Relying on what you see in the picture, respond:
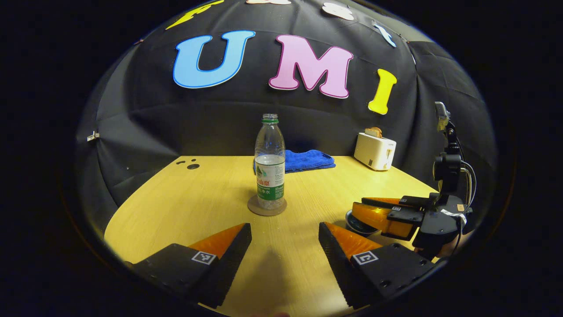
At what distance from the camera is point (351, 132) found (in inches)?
26.01

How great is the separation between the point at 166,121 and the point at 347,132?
91.7 cm

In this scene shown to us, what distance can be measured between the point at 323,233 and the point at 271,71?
606 mm

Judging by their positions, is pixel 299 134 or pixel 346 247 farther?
pixel 299 134

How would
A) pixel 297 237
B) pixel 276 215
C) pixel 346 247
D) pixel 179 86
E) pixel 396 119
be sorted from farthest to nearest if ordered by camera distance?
1. pixel 396 119
2. pixel 179 86
3. pixel 276 215
4. pixel 297 237
5. pixel 346 247

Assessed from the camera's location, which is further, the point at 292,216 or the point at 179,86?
the point at 179,86

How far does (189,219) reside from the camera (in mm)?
261

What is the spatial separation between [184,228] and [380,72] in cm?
101.5

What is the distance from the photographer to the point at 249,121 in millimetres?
577

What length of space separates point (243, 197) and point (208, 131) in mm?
399

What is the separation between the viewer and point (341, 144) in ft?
2.287

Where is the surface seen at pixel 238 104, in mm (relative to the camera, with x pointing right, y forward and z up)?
(-183, 526, 269)

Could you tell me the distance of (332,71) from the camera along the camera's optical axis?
458 mm

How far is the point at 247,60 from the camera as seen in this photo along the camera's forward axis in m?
0.418

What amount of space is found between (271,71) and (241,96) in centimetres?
17.0

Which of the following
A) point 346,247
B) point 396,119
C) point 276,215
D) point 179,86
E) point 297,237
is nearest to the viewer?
point 346,247

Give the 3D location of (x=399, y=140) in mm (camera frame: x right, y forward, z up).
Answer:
(661, 577, 131)

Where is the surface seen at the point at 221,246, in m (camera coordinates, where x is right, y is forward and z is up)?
(-0.049, 0.087, -0.079)

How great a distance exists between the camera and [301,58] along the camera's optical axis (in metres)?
0.414

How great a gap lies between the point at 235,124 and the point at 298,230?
20.59 inches

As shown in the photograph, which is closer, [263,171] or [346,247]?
[346,247]

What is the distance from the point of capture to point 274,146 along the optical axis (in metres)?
0.261

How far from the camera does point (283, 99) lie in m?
0.538
